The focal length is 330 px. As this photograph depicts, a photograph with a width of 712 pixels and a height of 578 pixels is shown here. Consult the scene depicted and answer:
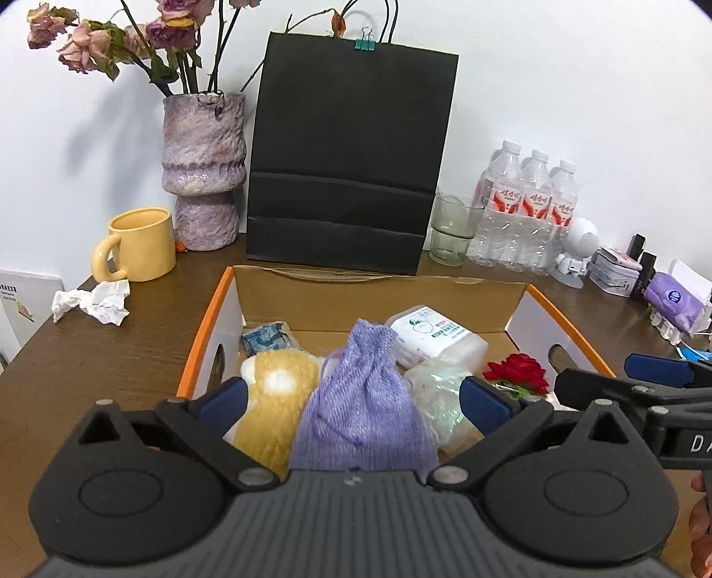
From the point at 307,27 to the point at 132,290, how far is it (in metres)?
0.44

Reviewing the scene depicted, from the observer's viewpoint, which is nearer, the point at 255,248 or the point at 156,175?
the point at 255,248

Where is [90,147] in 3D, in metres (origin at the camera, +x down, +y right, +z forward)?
(-0.305, -0.531, 0.461)

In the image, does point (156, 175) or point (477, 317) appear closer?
point (477, 317)

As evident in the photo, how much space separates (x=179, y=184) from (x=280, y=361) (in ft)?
1.10

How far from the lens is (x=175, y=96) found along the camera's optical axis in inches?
13.30

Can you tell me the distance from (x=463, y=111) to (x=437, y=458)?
1.700 feet

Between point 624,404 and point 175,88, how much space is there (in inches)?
22.39

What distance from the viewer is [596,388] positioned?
11.8 cm

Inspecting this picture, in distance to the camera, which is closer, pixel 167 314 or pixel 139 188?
pixel 167 314

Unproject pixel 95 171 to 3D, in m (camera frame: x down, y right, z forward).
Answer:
(-0.258, -0.525, 0.489)

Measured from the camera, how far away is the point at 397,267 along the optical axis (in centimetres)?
48.5

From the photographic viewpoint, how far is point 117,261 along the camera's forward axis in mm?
359

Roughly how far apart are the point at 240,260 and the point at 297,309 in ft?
0.62

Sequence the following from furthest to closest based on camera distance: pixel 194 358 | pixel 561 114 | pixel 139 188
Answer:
pixel 139 188
pixel 561 114
pixel 194 358

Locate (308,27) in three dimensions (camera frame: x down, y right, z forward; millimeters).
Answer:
(-394, -66, 362)

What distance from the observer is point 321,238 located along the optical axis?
18.12 inches

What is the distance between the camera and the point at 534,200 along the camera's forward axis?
0.49 meters

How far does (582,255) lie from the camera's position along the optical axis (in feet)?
1.77

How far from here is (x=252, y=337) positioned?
11.58 inches

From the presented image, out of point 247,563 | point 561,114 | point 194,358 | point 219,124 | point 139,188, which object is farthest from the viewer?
point 139,188

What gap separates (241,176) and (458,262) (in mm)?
376

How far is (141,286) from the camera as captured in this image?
37.3 cm
